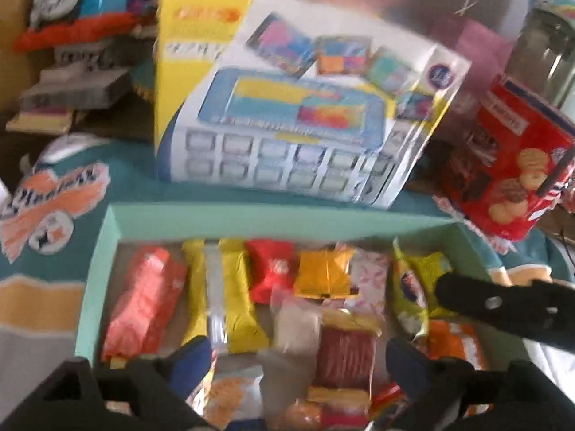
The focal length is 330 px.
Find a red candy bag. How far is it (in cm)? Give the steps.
Pixel: (272, 259)
Edge pixels: (252, 272), (293, 269)
Apparent span = √((293 − 252)² + (272 − 269)²) = 41 px
Actual span ≈ 3.8 cm
Depth = focal length × actual span ÷ apparent span = 330 × 3.8 ÷ 41 = 30.6 cm
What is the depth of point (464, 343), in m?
0.29
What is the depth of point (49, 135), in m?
0.38
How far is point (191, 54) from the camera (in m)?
0.25
